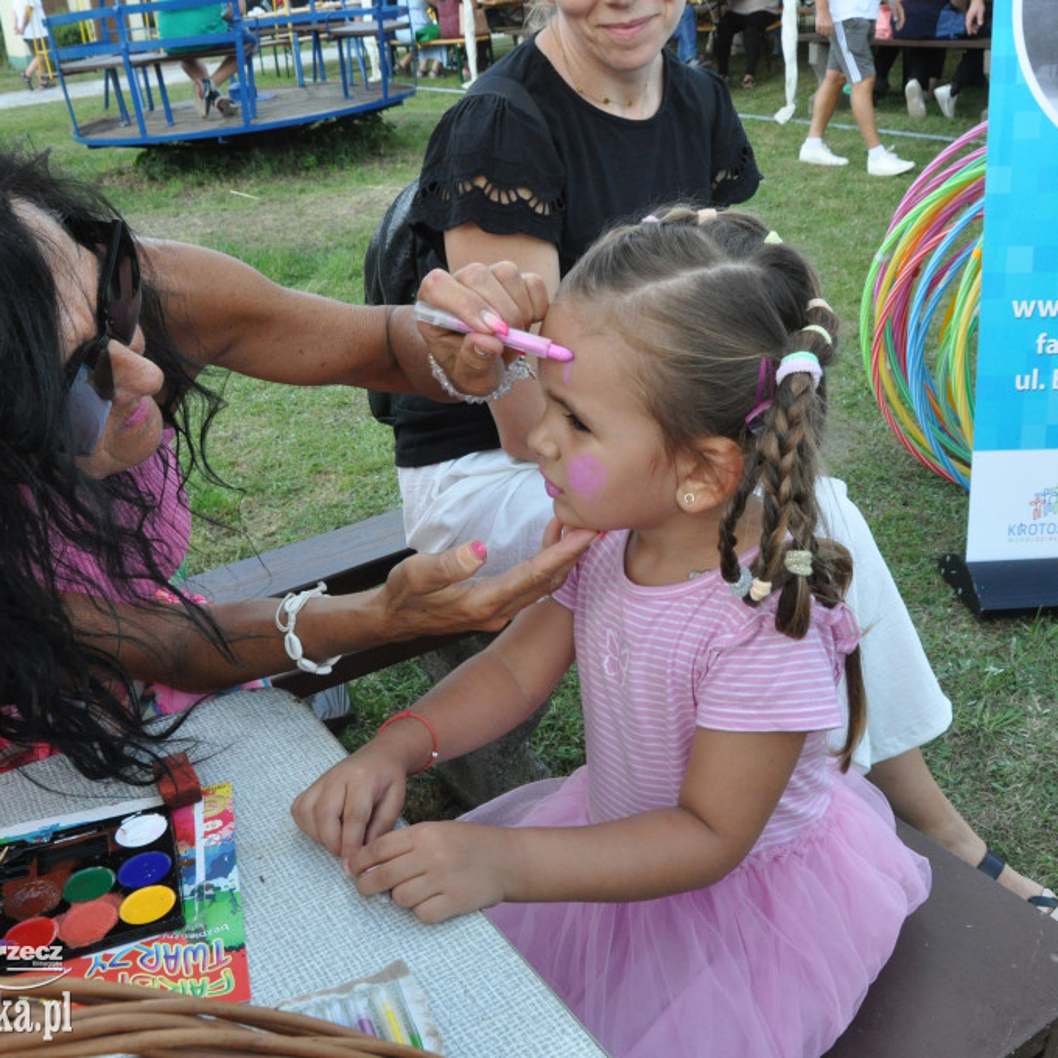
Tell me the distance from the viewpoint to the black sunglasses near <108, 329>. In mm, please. About 1071 millimeters from the camera.
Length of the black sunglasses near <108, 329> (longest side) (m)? I'd put the black sunglasses near <108, 329> at 0.158 meters.
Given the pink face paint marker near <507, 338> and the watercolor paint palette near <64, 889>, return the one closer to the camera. The watercolor paint palette is closer to the camera.
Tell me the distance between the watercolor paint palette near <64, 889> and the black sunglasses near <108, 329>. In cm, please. Best guess: 37.8 centimeters.
